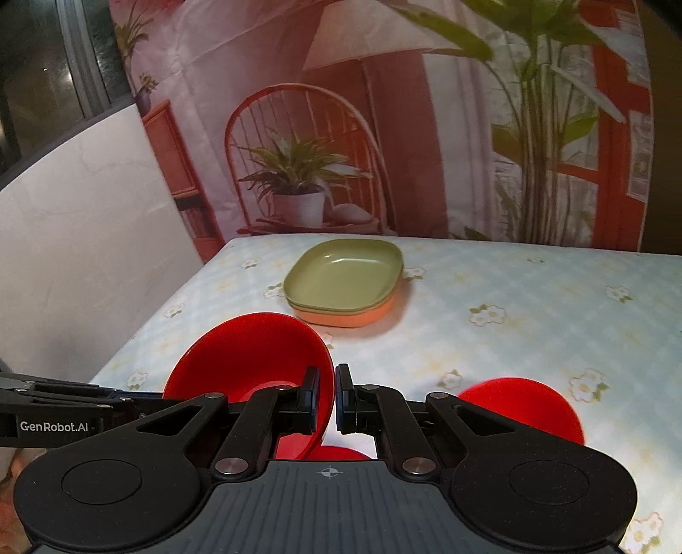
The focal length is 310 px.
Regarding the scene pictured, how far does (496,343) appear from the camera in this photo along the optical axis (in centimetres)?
30.0

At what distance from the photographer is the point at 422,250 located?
1.581 ft

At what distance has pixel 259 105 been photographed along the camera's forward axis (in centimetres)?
57.0

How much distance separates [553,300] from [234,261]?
0.557 metres

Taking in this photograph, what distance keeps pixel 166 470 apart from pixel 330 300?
1.182 ft

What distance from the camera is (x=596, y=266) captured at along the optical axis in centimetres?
34.0

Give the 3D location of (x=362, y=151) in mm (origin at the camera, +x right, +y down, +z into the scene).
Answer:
(65, -273, 547)

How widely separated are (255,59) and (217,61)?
111 mm

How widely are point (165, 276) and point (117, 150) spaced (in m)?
0.508

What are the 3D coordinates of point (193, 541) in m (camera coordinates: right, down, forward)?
(-0.021, 0.037, 0.035)

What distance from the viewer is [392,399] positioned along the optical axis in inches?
3.49

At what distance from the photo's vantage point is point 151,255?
1035 mm

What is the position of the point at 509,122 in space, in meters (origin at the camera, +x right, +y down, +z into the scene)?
(0.281, -0.271, 0.380)

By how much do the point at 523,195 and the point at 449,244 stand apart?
16.2cm

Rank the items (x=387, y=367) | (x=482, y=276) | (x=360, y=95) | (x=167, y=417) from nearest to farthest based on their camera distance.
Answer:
(x=167, y=417) → (x=387, y=367) → (x=482, y=276) → (x=360, y=95)

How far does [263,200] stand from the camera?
74.8 cm

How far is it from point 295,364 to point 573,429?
0.664 feet

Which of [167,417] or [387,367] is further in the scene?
[387,367]

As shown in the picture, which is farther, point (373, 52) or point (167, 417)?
point (373, 52)

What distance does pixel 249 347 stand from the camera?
200 mm

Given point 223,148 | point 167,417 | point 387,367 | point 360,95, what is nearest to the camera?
point 167,417

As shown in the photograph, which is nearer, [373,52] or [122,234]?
[373,52]

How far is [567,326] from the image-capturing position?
0.925 ft
